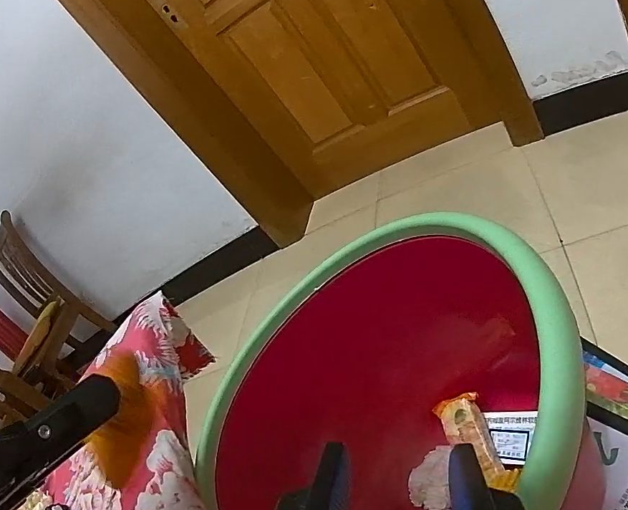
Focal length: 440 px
From the viewpoint of this photo, the spot at pixel [427, 268] is 0.9 ft away.
Ranking the spot at pixel [200, 130] and the spot at pixel [492, 418] by depth, the farther comes out as the spot at pixel [200, 130].
The depth of the spot at pixel [525, 362] is 1.1 ft.
